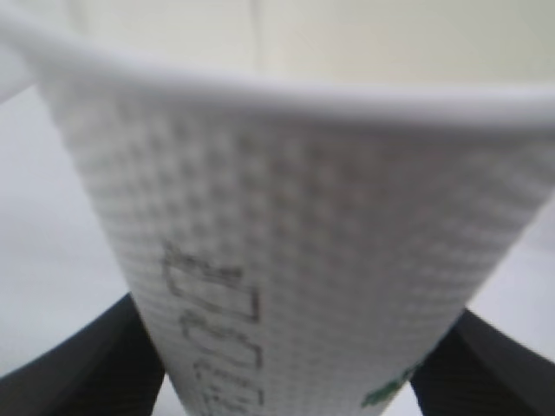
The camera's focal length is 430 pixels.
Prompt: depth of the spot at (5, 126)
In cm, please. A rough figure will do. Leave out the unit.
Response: 44

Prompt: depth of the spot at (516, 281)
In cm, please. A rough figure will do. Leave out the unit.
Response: 30

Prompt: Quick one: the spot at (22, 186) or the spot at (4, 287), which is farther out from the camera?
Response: spot at (22, 186)

